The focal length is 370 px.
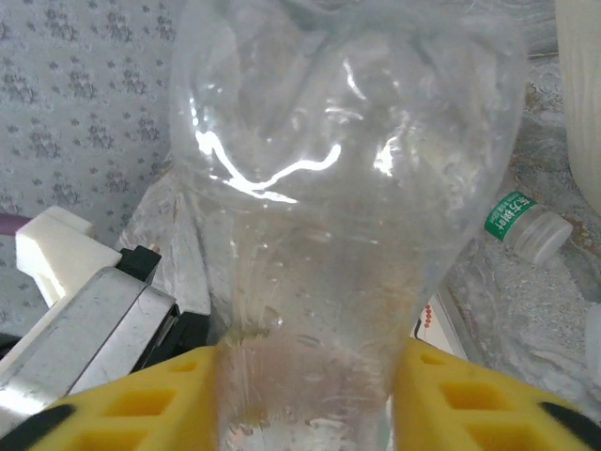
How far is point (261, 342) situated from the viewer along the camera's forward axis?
0.208 ft

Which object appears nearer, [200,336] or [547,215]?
[200,336]

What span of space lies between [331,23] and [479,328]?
0.289 meters

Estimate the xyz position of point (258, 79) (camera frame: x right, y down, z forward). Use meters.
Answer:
(-0.011, -0.037, 0.093)

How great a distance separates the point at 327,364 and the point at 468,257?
308mm

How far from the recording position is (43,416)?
60 mm

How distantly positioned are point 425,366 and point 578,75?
0.383 metres

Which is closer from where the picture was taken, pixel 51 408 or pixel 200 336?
pixel 51 408

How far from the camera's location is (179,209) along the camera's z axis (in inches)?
23.54

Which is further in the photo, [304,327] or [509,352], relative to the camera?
[509,352]

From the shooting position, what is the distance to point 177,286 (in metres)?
0.531

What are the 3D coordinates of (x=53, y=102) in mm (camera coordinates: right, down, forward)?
(-396, -196, 577)

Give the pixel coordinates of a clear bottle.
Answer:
(338, 188)

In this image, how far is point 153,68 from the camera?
671mm

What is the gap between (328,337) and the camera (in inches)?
2.42

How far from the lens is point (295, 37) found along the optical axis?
9.4 centimetres

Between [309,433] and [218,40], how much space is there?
91 millimetres

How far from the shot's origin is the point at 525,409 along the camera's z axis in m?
0.061
